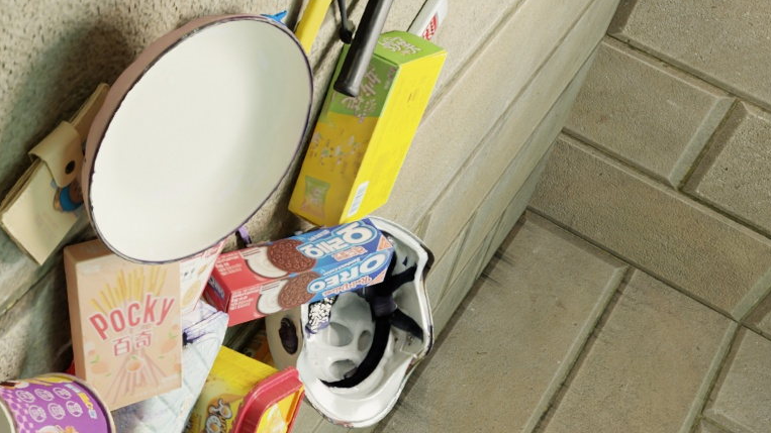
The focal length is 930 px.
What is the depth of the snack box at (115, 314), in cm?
73.5
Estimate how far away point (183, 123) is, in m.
0.620
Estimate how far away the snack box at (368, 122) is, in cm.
106.2
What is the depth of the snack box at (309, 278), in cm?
99.2
